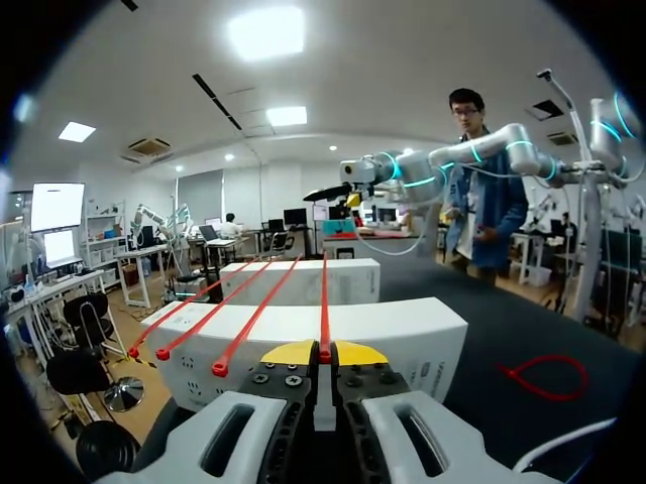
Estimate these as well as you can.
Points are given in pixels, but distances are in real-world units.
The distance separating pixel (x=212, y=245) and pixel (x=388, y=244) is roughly 186 cm.
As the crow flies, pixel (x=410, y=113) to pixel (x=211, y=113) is 306 cm.
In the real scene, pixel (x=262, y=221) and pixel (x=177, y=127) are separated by 326 cm, point to point.
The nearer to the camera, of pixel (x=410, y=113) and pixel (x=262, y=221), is pixel (x=410, y=113).
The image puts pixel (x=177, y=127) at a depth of 232 cm.
